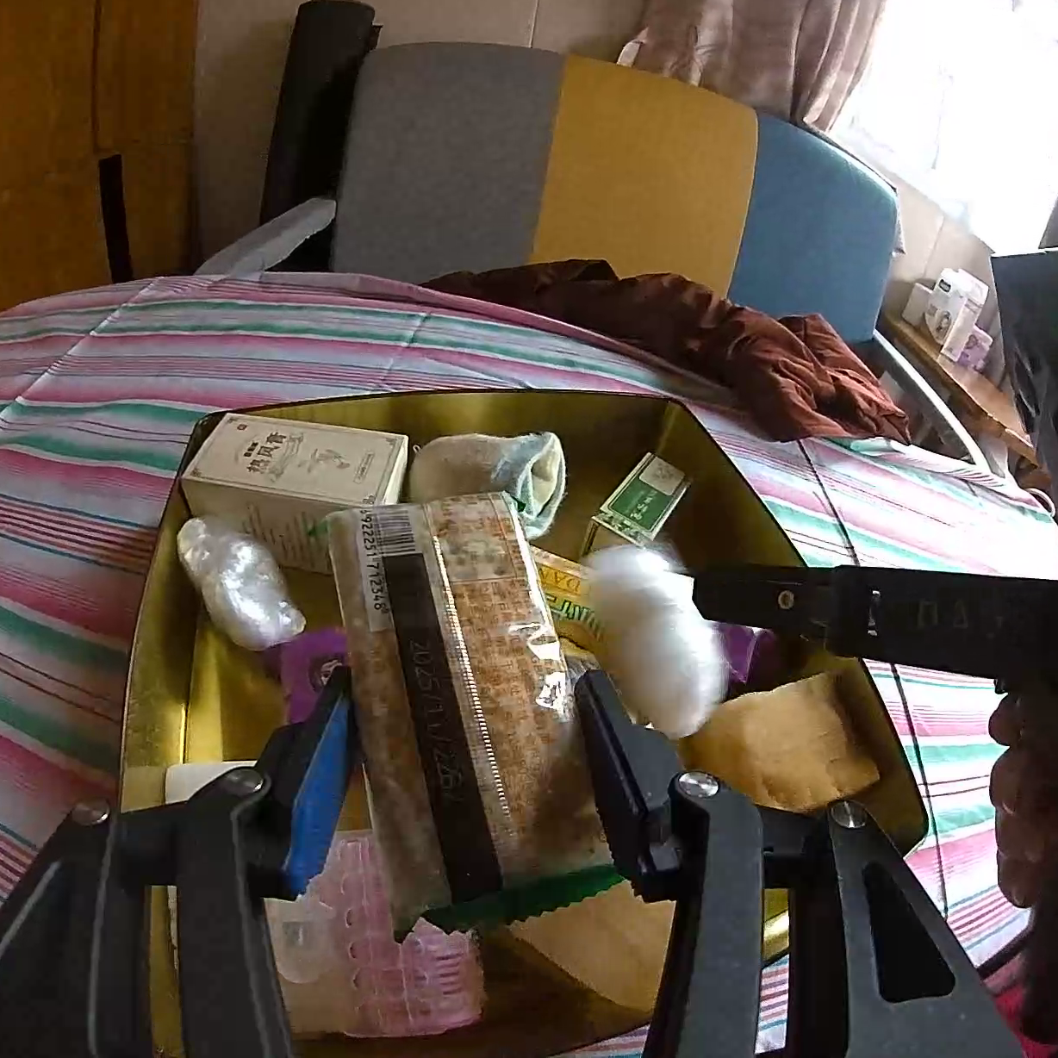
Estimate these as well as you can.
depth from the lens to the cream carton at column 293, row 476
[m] The camera is separated from the cream carton at column 293, row 476 by 0.219 m.
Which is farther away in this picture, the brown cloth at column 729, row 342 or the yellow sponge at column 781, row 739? Of the brown cloth at column 729, row 342 and the yellow sponge at column 781, row 739, the one farther from the camera is the brown cloth.
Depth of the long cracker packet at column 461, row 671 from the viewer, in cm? The z-distance from the camera to the long cracker packet at column 461, row 671 is 10.6 cm.
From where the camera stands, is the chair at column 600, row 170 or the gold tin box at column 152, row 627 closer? Comparing the chair at column 600, row 170 with the gold tin box at column 152, row 627, the nearer to the camera is the gold tin box.
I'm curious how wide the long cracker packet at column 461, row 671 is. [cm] A gripper closing on the long cracker packet at column 461, row 671 needs an opening of about 4.5 cm.
